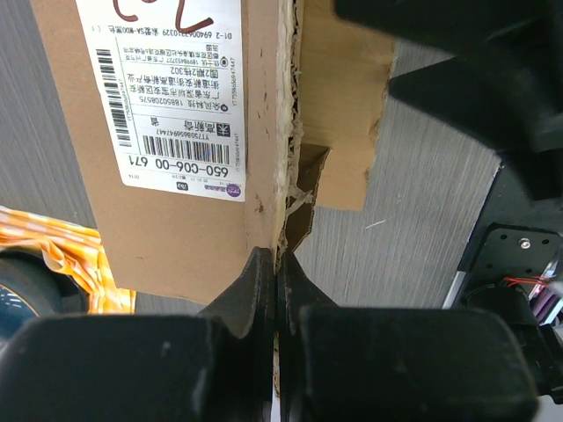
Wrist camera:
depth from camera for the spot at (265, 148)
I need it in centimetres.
14.1 cm.
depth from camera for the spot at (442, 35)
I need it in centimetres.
12.5 cm.
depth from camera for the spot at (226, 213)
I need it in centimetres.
17.1 cm.
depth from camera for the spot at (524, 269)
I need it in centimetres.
37.6 cm.
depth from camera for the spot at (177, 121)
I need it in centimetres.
15.2 cm.
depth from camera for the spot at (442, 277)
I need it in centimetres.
40.5 cm.
